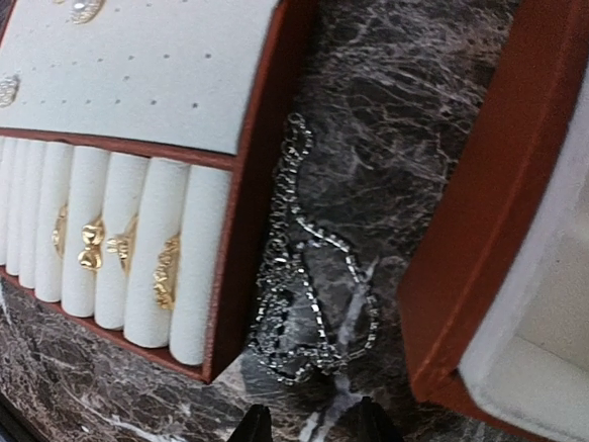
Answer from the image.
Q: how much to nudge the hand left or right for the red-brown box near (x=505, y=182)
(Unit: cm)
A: The side offset from the fingertips to the red-brown box near (x=505, y=182) works out to 2.7cm right.
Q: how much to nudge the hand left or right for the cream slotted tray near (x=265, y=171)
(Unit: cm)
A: The side offset from the fingertips to the cream slotted tray near (x=265, y=171) works out to 1.4cm left.
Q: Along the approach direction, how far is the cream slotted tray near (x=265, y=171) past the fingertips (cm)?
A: The axial distance from the jaws to the cream slotted tray near (x=265, y=171) is 3.1cm.
